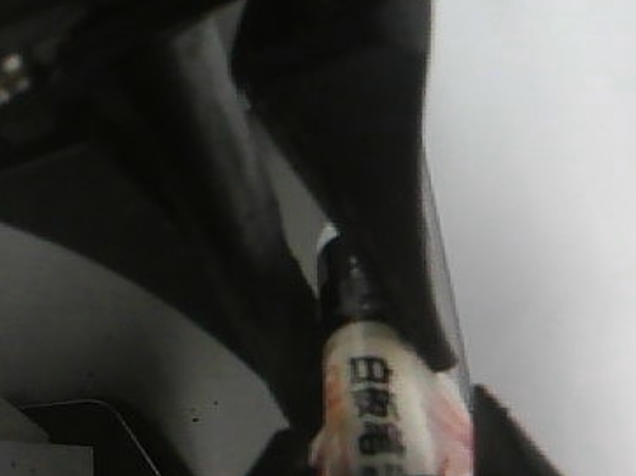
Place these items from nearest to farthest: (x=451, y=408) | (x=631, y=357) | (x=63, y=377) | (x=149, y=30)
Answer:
(x=149, y=30), (x=451, y=408), (x=631, y=357), (x=63, y=377)

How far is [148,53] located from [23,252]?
45.81 inches

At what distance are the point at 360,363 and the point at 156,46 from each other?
0.052 meters

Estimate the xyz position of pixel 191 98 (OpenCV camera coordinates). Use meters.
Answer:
(-0.017, -0.019, 0.119)

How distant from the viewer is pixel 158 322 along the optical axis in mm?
1170

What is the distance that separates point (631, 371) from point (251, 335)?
0.851ft

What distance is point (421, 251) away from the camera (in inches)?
5.44

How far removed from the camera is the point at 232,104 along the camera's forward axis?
12.8cm

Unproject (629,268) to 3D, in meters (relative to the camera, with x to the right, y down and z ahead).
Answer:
(0.136, 0.013, 0.368)

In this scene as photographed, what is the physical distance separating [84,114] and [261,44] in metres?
0.024

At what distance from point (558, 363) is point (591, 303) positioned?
32mm

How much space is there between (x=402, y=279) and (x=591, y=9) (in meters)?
0.319

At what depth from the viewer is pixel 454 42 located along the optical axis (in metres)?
0.483

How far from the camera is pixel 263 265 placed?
13.7 centimetres

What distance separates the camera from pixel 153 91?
0.113 meters

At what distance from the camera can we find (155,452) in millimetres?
1027

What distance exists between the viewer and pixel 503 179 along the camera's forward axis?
1.433ft

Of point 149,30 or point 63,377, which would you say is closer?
point 149,30

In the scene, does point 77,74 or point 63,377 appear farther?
point 63,377

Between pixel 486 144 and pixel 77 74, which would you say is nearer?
pixel 77 74

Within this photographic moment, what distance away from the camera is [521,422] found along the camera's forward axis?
0.401m

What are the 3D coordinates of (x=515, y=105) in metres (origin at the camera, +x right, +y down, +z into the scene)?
(0.102, -0.068, 0.438)

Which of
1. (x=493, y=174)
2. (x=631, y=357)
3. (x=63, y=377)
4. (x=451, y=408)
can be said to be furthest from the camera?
(x=63, y=377)
